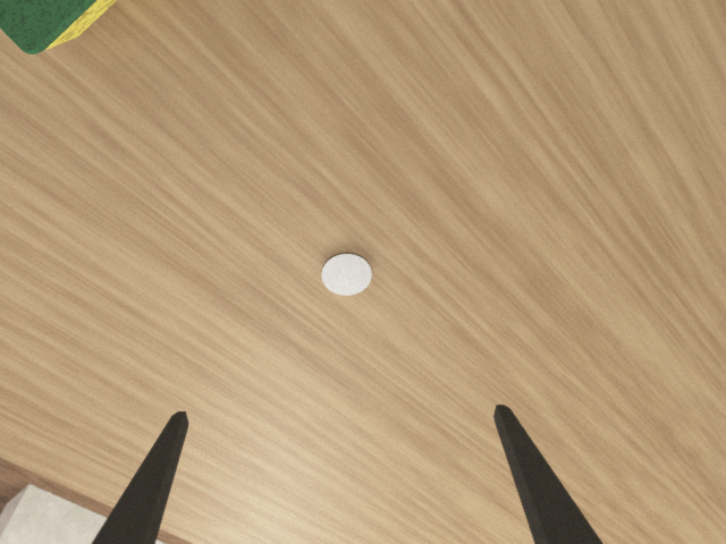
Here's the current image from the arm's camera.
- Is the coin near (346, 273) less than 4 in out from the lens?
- No
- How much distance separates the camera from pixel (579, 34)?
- 7.0 in
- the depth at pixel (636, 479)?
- 13.2 in
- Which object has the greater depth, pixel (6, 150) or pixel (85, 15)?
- Pixel (6, 150)
